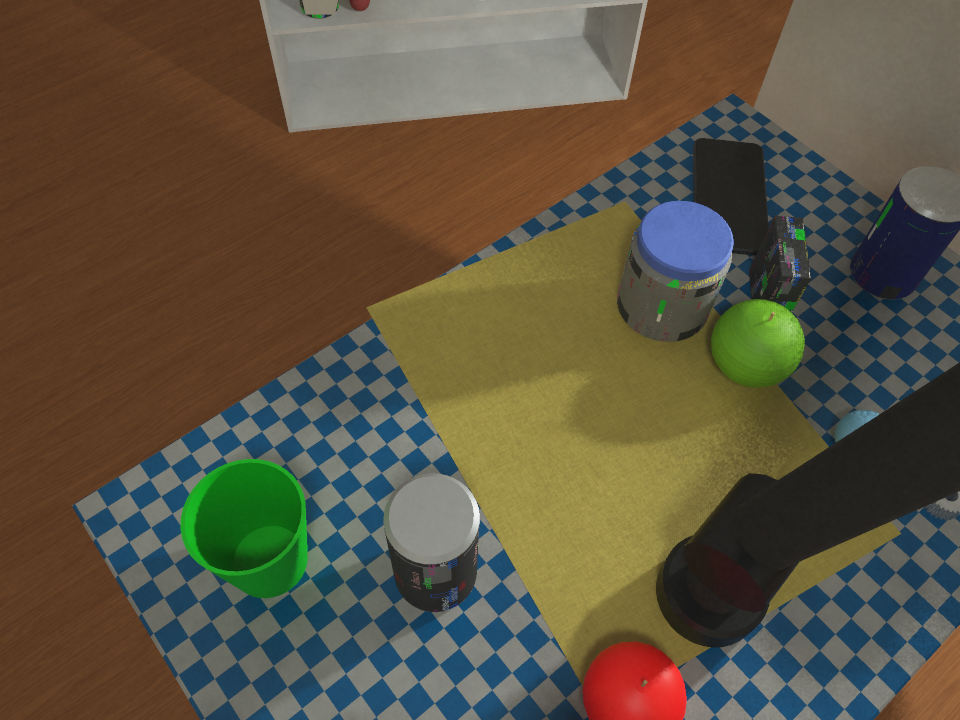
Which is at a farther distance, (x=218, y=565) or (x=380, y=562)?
(x=380, y=562)

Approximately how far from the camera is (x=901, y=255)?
785mm

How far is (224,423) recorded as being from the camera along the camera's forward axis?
29.65 inches

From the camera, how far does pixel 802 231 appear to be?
30.51 inches

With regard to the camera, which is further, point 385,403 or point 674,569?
point 385,403

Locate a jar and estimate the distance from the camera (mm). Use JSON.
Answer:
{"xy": [674, 270], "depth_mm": 720}

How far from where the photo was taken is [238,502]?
66.1cm

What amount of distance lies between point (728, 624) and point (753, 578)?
117 mm

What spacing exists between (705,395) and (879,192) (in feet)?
1.38

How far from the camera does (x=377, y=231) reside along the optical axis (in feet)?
6.00

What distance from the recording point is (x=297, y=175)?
191.1cm

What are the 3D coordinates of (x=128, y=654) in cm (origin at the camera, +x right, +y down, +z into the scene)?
(-55.8, 46.8, 135.4)

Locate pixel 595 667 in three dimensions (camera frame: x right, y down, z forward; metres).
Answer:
(0.081, 0.217, 0.601)

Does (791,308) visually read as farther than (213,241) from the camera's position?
No

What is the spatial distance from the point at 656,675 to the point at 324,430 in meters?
0.34

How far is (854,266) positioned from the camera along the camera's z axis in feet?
2.77

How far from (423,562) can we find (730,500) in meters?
0.21

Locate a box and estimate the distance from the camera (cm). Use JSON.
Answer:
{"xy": [781, 263], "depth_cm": 75.5}

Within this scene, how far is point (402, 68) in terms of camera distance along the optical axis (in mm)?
2094
